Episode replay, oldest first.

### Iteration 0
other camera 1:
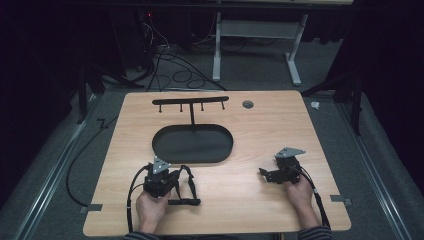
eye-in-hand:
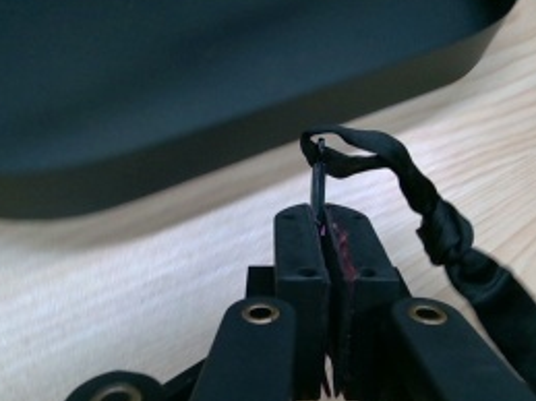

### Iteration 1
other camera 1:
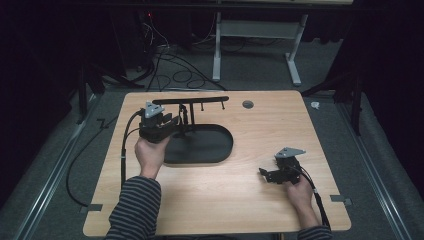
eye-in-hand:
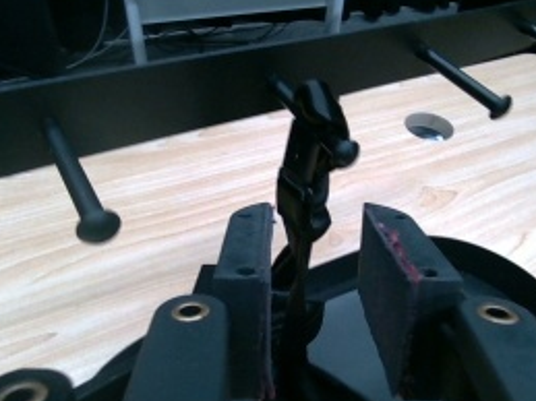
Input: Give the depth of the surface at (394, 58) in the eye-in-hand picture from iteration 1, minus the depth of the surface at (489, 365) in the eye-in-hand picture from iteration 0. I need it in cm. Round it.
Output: 11 centimeters
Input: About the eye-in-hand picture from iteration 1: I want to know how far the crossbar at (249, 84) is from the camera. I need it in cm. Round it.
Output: 14 centimeters
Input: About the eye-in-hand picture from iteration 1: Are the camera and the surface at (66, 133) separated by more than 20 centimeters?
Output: nope
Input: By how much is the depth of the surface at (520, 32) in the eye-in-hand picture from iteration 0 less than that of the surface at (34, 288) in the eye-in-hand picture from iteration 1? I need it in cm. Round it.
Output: 7 centimeters
